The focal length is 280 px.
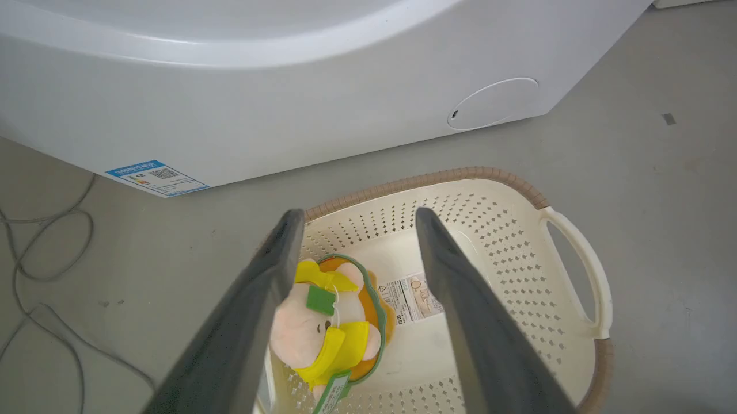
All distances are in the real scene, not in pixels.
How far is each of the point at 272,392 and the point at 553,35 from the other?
422mm

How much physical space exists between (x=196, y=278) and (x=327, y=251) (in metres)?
0.222

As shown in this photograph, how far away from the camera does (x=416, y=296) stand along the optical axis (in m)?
0.389

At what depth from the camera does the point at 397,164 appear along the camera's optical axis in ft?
1.470

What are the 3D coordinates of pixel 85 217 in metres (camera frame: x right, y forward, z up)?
(-0.493, 0.481, -0.028)

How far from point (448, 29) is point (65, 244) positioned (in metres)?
0.675

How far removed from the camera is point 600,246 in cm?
39.0

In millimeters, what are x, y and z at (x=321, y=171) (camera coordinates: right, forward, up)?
(-70, 455, 48)

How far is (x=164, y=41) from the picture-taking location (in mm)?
207

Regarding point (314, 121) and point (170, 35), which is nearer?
point (170, 35)

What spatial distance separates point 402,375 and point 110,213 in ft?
1.791

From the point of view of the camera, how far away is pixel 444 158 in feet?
1.460

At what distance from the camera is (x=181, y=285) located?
0.432 m

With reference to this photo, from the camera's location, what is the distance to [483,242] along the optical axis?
0.374 meters

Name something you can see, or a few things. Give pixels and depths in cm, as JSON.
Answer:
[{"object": "basket", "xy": [506, 253], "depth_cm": 33.7}, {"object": "plush toy", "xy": [325, 334], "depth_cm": 25.7}]

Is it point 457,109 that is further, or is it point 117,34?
point 457,109

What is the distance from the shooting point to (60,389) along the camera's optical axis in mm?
404

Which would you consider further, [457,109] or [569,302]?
[457,109]
